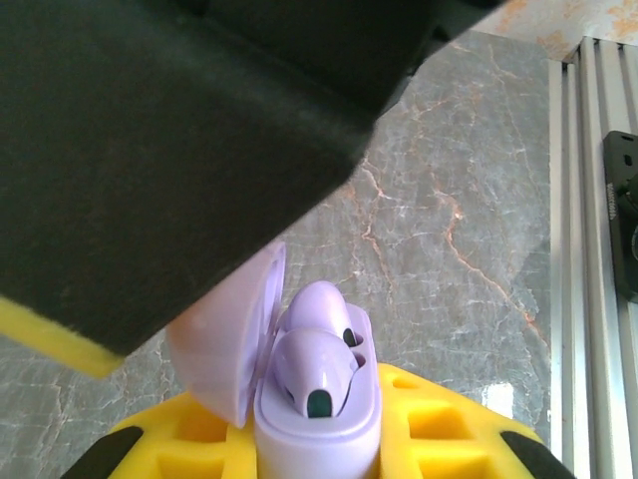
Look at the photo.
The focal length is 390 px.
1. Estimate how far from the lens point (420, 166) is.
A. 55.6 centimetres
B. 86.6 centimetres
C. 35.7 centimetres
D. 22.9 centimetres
C
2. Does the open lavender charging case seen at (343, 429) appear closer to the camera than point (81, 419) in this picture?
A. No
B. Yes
B
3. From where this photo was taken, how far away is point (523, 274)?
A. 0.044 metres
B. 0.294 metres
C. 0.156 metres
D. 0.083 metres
B
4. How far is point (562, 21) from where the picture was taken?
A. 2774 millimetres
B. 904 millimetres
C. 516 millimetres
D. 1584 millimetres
C
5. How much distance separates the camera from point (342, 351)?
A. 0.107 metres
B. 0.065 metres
B
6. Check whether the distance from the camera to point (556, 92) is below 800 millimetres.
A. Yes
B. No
A
